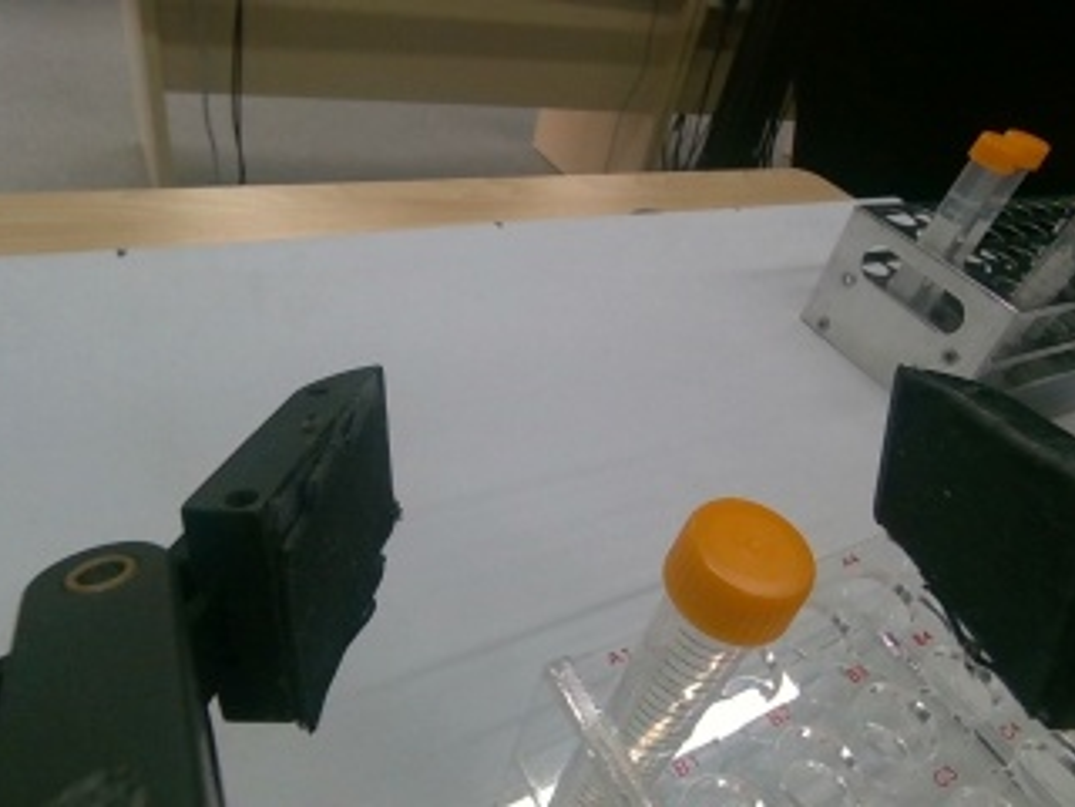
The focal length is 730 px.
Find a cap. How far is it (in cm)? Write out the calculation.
Position in the image: (740, 573)
Endpoints: (680, 532), (797, 611)
Apparent size = sqrt((797 - 680)^2 + (611 - 532)^2) = 141 px
Real size: about 2.0 cm
Depth = focal length * real size / apparent size = 730 * 2.0 / 141 = 10.4 cm
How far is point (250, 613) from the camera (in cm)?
6.7
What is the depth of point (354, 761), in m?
0.19
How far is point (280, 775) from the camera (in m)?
0.18
